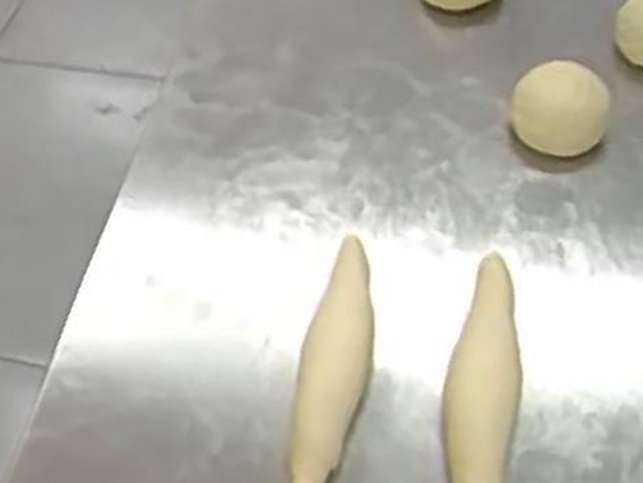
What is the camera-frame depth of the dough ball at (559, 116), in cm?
54.2
